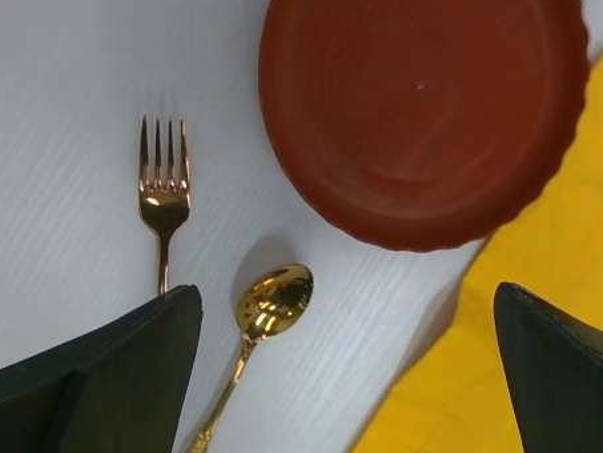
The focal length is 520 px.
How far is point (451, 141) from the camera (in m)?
0.279
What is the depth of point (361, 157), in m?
0.270
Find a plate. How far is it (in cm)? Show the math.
Pixel: (422, 69)
Endpoints: (258, 80), (586, 80)
Span in pixels = 586 - 258 = 328 px
Physical span ≈ 17.5 cm
Distance = focal length × physical span / span in pixels = 520 × 17.5 / 328 = 27.7 cm
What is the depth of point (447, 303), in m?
0.302
